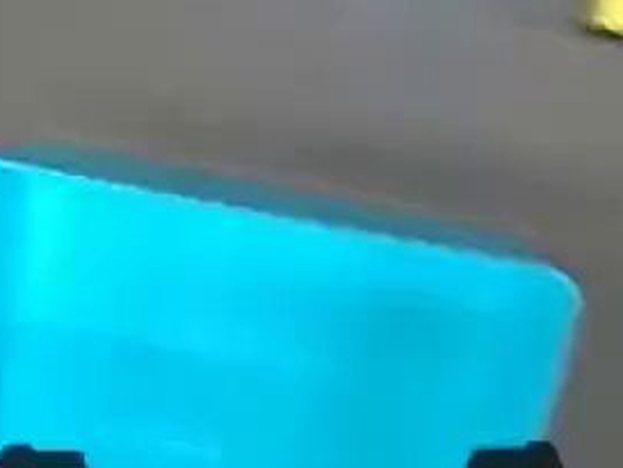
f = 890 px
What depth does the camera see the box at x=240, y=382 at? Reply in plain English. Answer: 55.7 cm or so.
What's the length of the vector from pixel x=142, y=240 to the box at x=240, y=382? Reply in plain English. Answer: Around 10.7 cm, point to point.
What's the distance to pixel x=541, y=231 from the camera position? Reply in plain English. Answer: Depth: 51.9 cm.
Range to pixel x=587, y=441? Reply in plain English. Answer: Looks like 54.9 cm.
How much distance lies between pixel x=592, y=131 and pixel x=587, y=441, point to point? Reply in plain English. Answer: Approximately 19.4 cm.
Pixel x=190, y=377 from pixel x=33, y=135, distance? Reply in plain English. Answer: About 17.6 cm, straight-line.
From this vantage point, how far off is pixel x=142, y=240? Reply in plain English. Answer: 54.0 cm, roughly.
